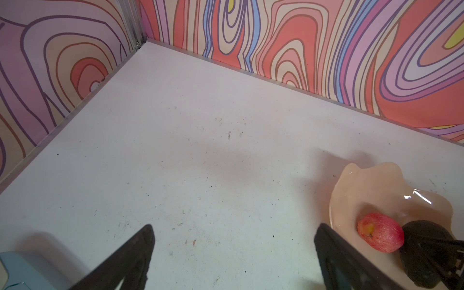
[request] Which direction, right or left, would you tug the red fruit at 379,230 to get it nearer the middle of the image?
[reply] Left
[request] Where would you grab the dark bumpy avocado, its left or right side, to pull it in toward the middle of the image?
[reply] Left
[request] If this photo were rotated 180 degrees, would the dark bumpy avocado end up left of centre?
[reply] Yes
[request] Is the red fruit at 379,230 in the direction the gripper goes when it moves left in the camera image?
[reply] No
